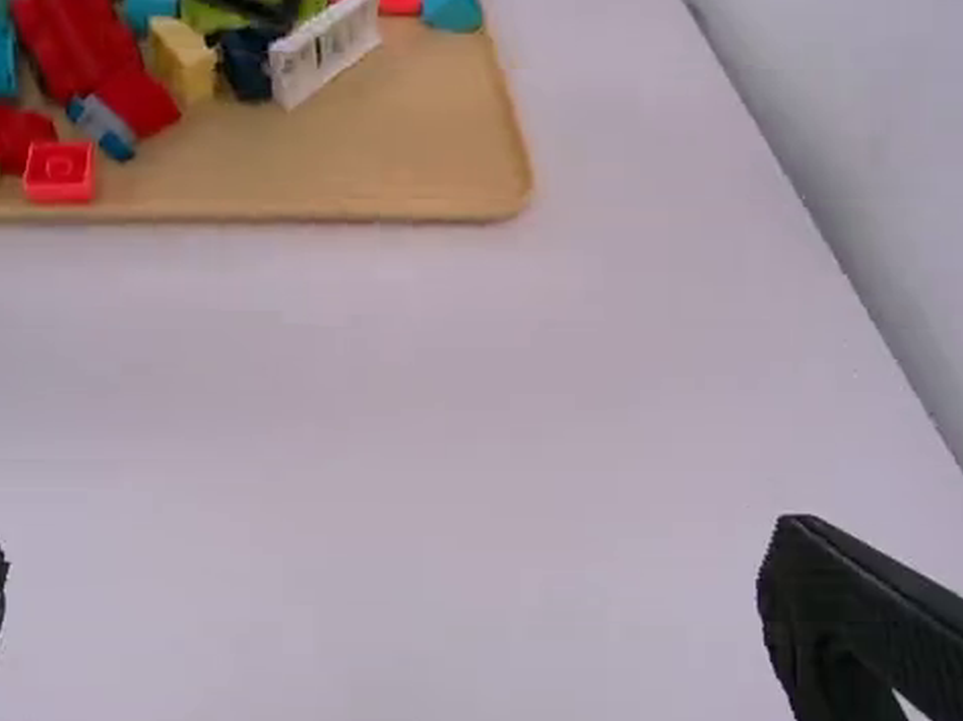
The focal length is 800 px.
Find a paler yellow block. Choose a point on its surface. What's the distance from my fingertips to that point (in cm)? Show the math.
Where the fingertips would meet: pixel (388, 565), depth ≈ 9.5 cm
Paler yellow block: pixel (183, 61), depth ≈ 46.5 cm
Ahead = object depth - fingertip depth = 46.5 - 9.5 = 37.0 cm
Right of the fingertips ≈ -11.7 cm
Down from the fingertips ≈ -15.9 cm
Straight-line distance = sqrt(ahead^2 + right^2 + down^2) = sqrt(37.0^2 + (-11.7)^2 + (-15.9)^2) = 41.9 cm
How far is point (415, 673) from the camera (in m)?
0.315
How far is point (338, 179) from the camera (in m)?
0.466
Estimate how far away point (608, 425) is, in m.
0.393
